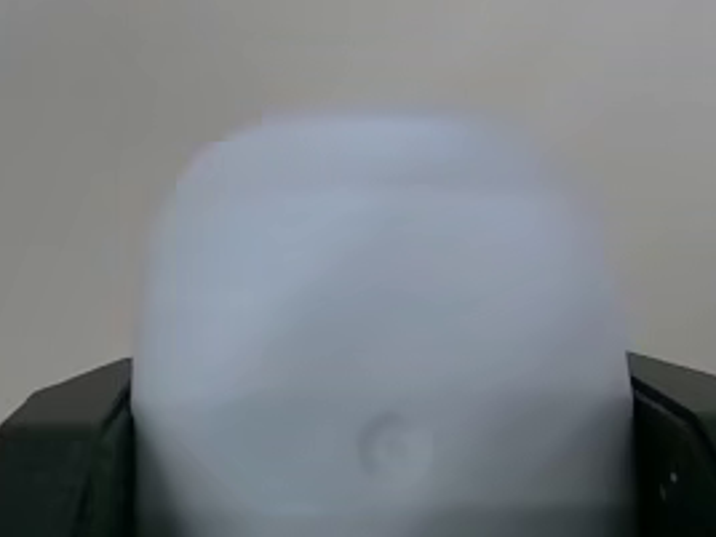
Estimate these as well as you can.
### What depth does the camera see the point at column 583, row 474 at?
76 millimeters.

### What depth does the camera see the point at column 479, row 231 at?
79 millimeters.

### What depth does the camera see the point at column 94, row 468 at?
68 millimeters.

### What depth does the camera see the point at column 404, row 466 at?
72 millimeters.

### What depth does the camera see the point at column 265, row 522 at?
72 millimeters.

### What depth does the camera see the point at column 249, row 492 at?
72 millimeters.

